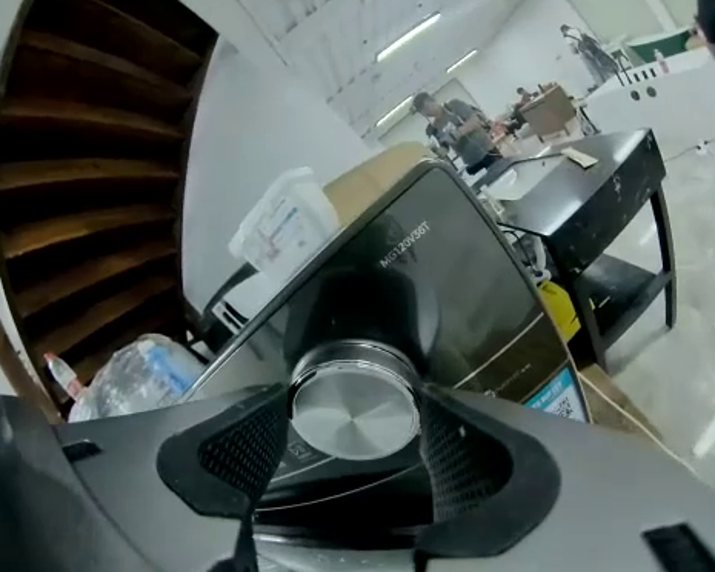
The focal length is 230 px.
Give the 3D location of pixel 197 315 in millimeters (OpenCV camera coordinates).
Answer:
(-1375, 272, 1756)

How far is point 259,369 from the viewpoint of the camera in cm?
11.5

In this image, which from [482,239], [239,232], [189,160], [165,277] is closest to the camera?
[482,239]

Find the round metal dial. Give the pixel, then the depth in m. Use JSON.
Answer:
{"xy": [355, 414], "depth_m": 0.093}

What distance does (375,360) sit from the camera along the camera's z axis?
0.297ft

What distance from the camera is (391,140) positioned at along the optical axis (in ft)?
17.457

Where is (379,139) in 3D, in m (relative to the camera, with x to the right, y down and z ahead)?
(0.572, -3.744, 5.290)

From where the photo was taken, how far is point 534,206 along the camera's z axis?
566 millimetres

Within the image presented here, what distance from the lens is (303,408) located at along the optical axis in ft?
0.306

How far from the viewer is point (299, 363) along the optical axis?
0.116 metres

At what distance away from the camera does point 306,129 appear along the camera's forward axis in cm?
138.5

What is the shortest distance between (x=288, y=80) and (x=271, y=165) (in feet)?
2.447

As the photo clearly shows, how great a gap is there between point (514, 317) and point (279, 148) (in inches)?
66.79

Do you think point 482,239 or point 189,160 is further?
point 189,160

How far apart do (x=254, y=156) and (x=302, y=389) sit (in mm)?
1699

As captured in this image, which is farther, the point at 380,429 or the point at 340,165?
the point at 340,165

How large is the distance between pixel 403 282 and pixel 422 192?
0.124 ft

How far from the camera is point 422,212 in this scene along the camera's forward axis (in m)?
0.090
